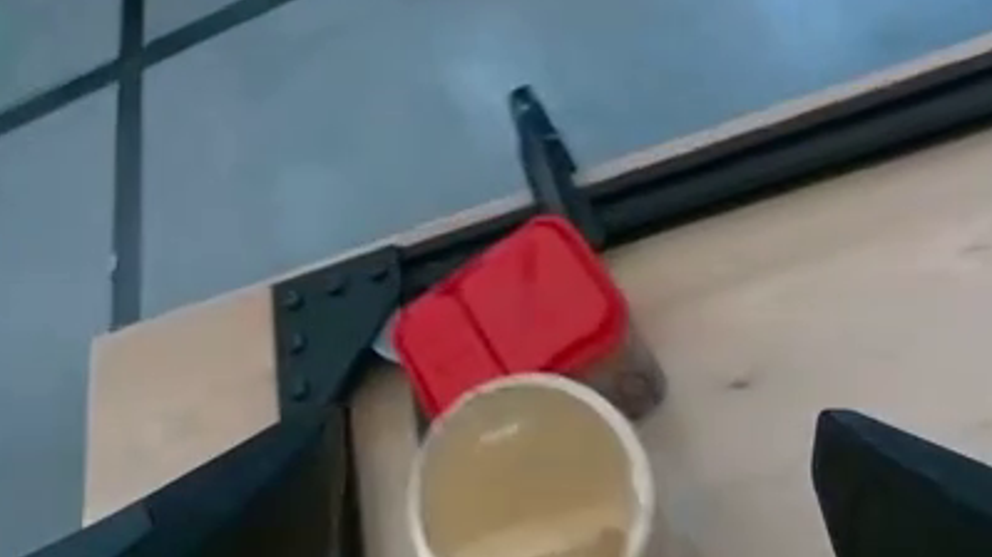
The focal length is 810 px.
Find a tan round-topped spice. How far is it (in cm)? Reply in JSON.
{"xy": [528, 503], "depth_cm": 18.6}
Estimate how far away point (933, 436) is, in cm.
25.8
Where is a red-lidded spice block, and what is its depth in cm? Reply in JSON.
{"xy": [513, 312], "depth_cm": 23.4}
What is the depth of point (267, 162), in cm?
150.6
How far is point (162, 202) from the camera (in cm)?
156.5
